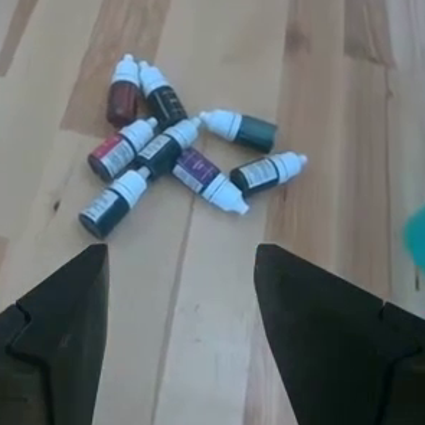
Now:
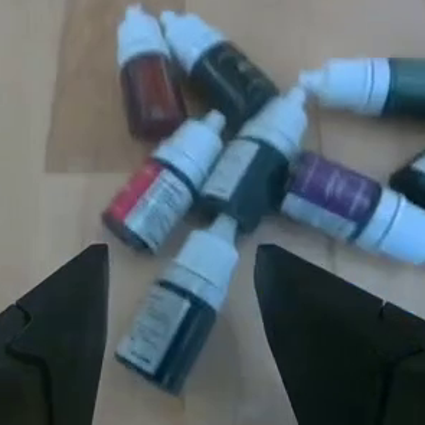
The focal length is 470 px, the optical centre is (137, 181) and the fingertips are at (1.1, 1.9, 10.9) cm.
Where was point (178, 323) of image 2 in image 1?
[112, 202]
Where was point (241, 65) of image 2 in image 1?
[172, 99]
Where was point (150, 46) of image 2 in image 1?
[129, 78]
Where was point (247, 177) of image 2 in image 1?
[160, 152]
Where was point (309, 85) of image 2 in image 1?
[203, 118]
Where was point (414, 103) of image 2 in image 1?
[249, 139]
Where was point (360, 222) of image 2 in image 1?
[205, 184]
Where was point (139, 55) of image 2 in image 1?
[121, 81]
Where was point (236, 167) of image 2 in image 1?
[157, 146]
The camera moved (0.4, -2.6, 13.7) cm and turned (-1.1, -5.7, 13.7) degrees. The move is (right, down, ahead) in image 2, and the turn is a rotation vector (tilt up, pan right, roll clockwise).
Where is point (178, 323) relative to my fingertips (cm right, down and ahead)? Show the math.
In image 1: (112, 202)
Lens distortion: small
Without the rotation = (112, 202) rotated by (1.1, 5.7, -13.7) degrees = (163, 193)
Shift in y = 193 - 323 = -130 px
Pixels from centre = 193 - 181 = 12 px
Depth = (focal length * move down - pixels from centre * move ahead) / shift = (470 * (-2.6) - 12 * 13.7) / (-130) = (-1222 - 164.4) / (-130) = -1386.4 / (-130) = 10.7 cm
Right of the camera = (x - centre x) * depth / focal length = (178 - 137) * 10.7 / 470 = 0.9 cm
Down from the camera = (y - centre y) * depth / focal length = (323 - 181) * 10.7 / 470 = 3.2 cm
Offset = (right, down, depth) - fingertips = (0.9, 3.2, 10.7) - (1.1, 1.9, 10.9) = (-0.2, 1.3, -0.2) cm
If I closed now, would that point be between the fingertips? maybe
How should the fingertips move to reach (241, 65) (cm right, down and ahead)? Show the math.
In image 1: (172, 99)
Lens distortion: small
Without the rotation = (172, 99) rotated by (1.1, 5.7, -13.7) degrees = (197, 77)
Shift in x = 197 - 241 = -44 px
Pixels from centre = 197 - 137 = 60 px
Depth = (focal length * move right - pixels from centre * move ahead) / shift = (470 * 0.4 - 60 * 13.7) / (-44) = (188 - 822) / (-44) = -634 / (-44) = 14.4 cm
Right of the camera = (x - centre x) * depth / focal length = (241 - 137) * 14.4 / 470 = 3.2 cm
Down from the camera = (y - centre y) * depth / focal length = (65 - 181) * 14.4 / 470 = -3.6 cm
Offset = (right, down, depth) - fingertips = (3.2, -3.6, 14.4) - (1.1, 1.9, 10.9) = (2.1, -5.5, 3.5) cm
If I closed now, would that point be between the fingertips? no
